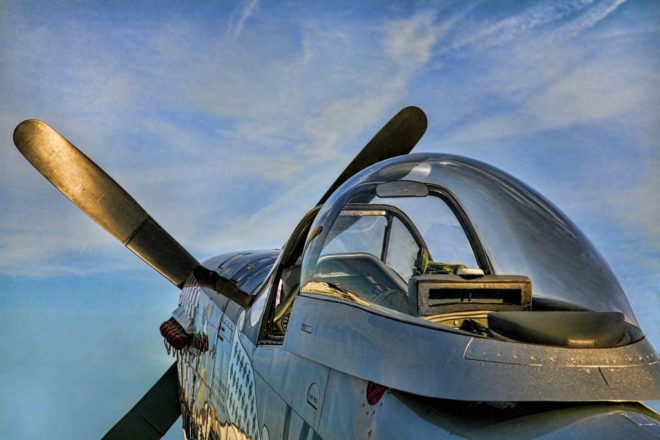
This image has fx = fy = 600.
### Would you mind estimating how wide the clear canopy glass located at 457,232 is, in m?
0.70

### What is the depth value of the clear canopy glass located at 457,232, in m?
2.56

